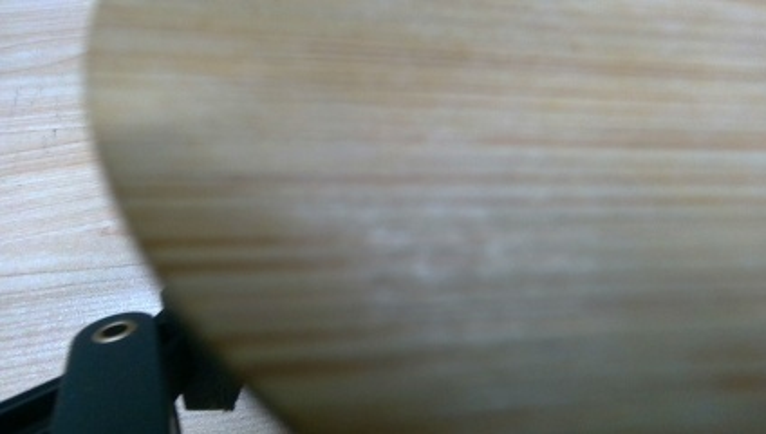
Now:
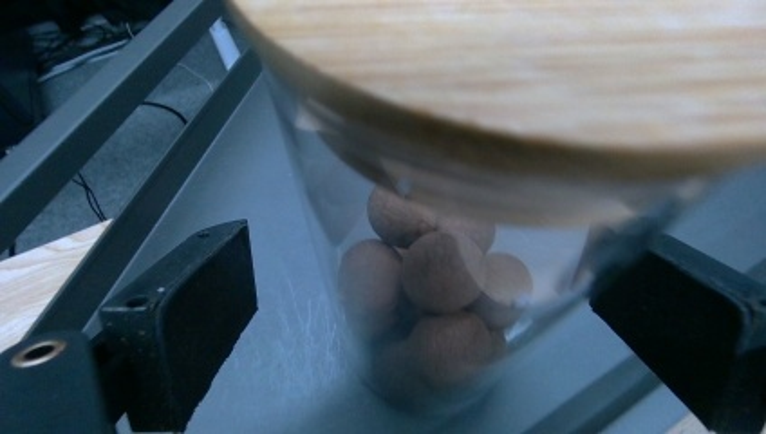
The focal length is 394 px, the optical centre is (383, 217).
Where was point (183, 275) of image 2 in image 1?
on the gripper
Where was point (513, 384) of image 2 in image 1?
out of view
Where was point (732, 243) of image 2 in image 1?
out of view
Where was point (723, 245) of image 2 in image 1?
out of view
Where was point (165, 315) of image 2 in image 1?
on the gripper
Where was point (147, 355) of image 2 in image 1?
on the gripper
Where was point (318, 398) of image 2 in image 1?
out of view
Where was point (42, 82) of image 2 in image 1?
out of view
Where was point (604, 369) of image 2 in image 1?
out of view
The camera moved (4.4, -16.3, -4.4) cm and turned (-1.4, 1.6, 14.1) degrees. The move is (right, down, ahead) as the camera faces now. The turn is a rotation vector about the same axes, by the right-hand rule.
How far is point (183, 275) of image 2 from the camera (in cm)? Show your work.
In image 1: it moves with the camera, so can't triangulate
Estimated depth ≈ 6.6 cm
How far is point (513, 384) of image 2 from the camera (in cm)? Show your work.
In image 1: out of view, so can't triangulate
Estimated depth ≈ 13.6 cm
